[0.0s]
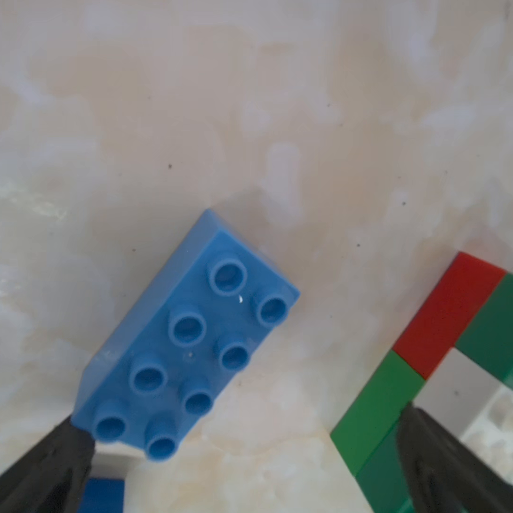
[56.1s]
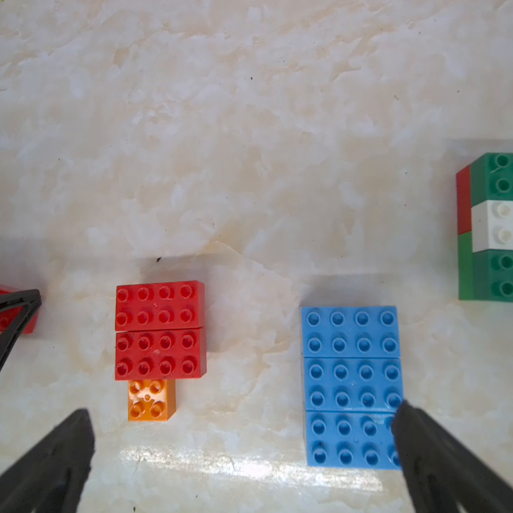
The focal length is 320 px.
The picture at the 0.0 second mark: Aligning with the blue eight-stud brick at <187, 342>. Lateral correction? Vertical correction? The move is 0.016 m to the left and 0.033 m up.
